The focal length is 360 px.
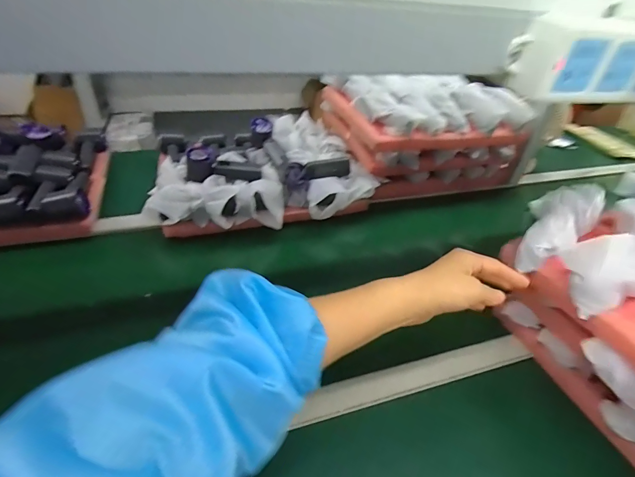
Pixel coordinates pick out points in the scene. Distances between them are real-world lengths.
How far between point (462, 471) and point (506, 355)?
255 mm

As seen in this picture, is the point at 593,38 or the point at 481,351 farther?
the point at 481,351

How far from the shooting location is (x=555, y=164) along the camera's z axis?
122.6 centimetres

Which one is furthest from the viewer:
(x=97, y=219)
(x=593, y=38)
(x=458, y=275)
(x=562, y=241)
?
(x=97, y=219)

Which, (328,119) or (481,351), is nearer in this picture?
(481,351)

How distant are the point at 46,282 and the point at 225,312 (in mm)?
686

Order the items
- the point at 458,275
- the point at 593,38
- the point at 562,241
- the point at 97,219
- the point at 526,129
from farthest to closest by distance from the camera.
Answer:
1. the point at 526,129
2. the point at 97,219
3. the point at 562,241
4. the point at 458,275
5. the point at 593,38

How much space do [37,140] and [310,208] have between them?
0.600 m

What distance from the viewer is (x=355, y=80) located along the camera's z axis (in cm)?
93.5

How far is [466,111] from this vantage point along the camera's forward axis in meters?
0.865

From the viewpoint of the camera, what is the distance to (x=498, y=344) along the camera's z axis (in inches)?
22.01

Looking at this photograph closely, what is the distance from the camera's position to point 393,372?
51.7 centimetres

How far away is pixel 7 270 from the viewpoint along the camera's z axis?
67.3 centimetres

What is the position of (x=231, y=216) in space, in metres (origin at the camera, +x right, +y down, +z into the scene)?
(-0.164, -0.041, 0.686)

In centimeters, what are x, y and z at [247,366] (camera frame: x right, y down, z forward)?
(-4.4, 8.1, 22.9)

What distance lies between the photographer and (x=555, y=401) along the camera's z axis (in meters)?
0.605

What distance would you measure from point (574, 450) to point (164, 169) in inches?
35.18

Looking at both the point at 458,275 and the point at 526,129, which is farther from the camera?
the point at 526,129

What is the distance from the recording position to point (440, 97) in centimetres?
85.4

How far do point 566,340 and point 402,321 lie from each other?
344mm

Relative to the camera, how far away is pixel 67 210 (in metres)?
0.655

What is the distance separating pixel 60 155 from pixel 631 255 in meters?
1.018

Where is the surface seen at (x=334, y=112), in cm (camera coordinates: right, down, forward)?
(4.9, -35.7, 101.9)
